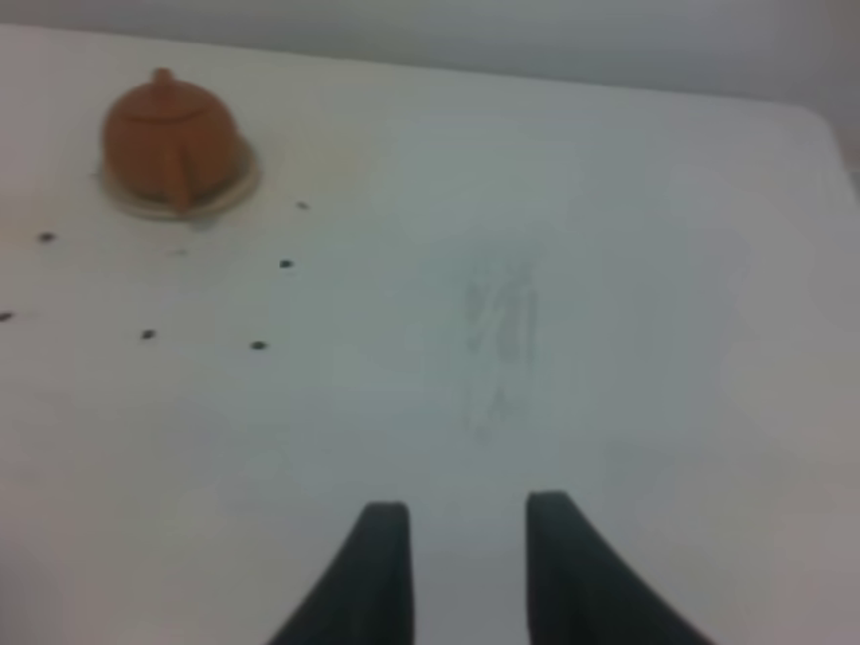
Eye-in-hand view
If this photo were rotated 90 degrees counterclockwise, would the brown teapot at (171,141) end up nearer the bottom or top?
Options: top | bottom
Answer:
bottom
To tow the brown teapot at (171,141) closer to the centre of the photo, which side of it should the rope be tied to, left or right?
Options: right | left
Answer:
right
